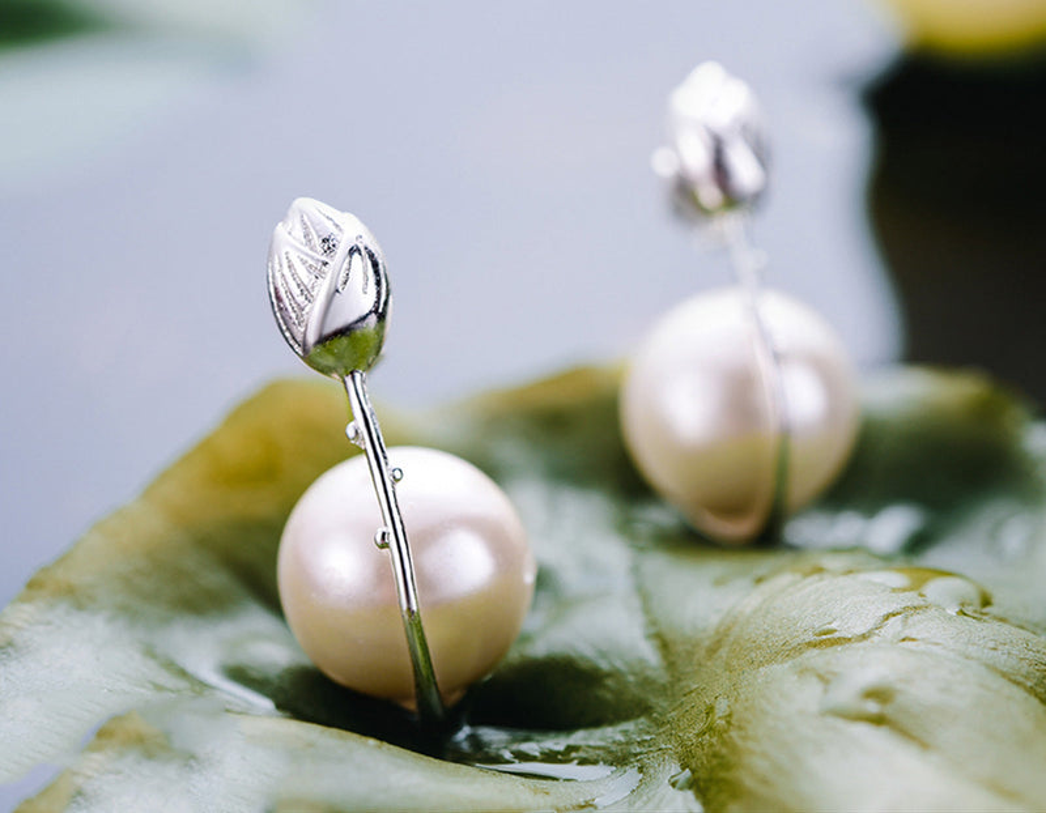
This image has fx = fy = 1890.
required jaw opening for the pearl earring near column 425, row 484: 0.8 centimetres
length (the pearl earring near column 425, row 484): 2.1 centimetres
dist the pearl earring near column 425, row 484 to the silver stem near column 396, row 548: 0.4 centimetres
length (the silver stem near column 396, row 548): 1.4 centimetres
